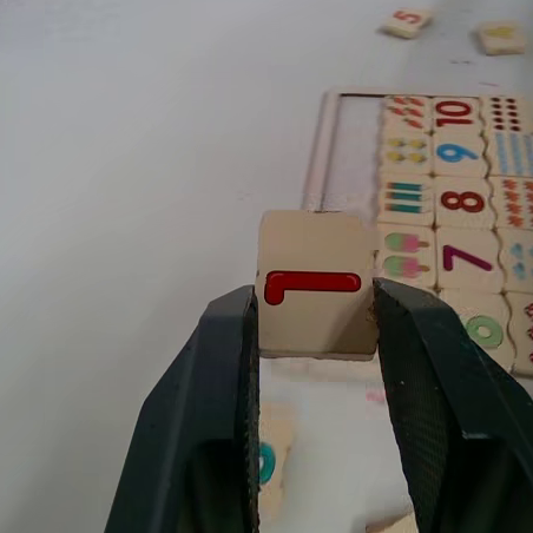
Tell me the width of the wooden tile at pixel (466, 250) in the real world. Report lengths in centimeters. Just the number.
=> 2.6
